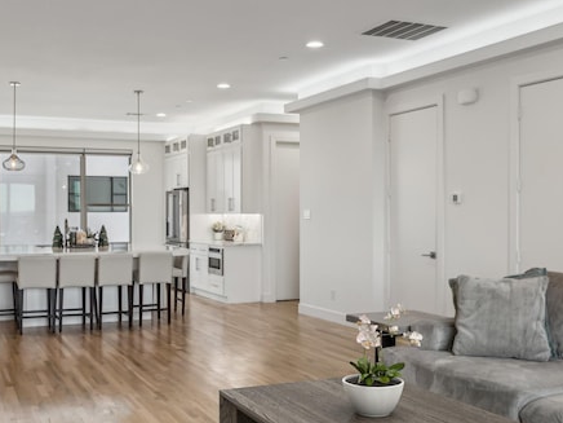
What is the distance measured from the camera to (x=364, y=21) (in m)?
5.61

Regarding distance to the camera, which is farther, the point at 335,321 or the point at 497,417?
the point at 335,321

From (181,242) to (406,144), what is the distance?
5.37m

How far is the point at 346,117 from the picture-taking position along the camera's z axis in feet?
25.1

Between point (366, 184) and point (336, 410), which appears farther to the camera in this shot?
point (366, 184)

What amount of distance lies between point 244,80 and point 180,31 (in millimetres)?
2278

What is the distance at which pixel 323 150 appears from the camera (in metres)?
8.12

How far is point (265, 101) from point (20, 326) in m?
4.72

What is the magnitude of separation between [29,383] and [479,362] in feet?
11.1

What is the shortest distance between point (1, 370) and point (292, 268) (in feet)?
17.4

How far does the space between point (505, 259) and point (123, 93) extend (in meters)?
5.53

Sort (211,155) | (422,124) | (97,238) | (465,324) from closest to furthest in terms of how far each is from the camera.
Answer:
1. (465,324)
2. (422,124)
3. (97,238)
4. (211,155)

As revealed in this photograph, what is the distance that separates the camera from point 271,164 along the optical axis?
9.68 metres

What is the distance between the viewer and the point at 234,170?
389 inches

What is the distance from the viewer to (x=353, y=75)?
24.8 feet

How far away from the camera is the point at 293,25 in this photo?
18.6 feet

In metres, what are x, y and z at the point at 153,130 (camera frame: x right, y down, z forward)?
(-2.41, -1.53, 11.89)

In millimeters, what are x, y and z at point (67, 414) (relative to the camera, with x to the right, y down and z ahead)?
(-1420, 1348, 4150)

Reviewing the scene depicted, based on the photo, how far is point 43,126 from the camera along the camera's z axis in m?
11.0

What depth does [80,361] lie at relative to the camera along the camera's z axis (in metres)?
5.70

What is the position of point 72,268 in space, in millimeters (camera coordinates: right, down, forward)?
(-2393, 651, 7197)

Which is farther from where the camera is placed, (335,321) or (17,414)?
(335,321)

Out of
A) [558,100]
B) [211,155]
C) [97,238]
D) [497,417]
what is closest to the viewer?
[497,417]
